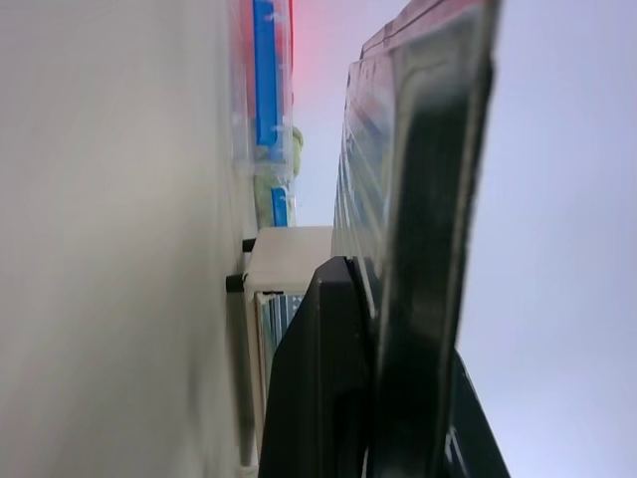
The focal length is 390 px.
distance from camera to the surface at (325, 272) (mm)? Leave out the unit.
78
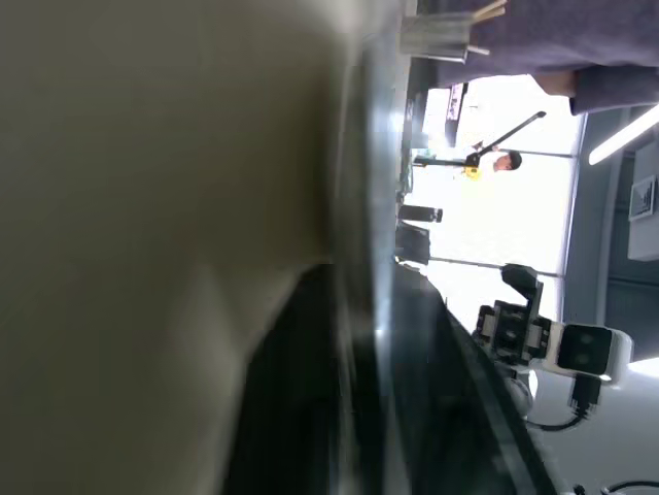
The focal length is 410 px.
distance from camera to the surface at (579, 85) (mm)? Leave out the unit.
951
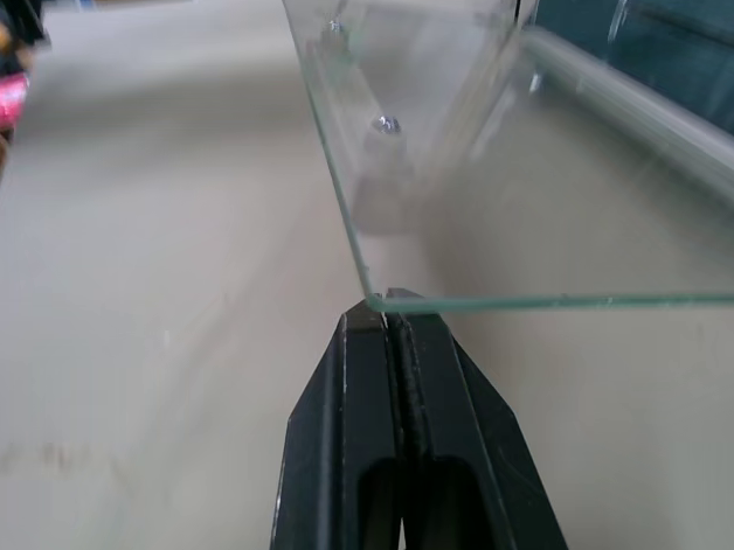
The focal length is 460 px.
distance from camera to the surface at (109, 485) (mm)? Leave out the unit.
125
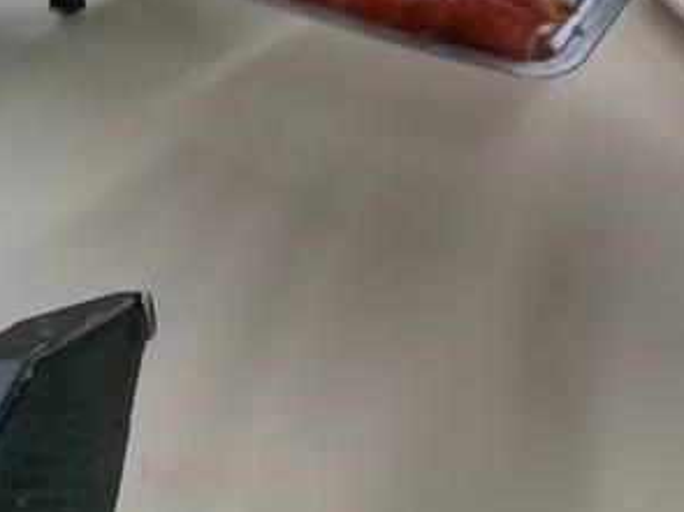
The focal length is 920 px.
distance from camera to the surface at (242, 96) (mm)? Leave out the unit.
382
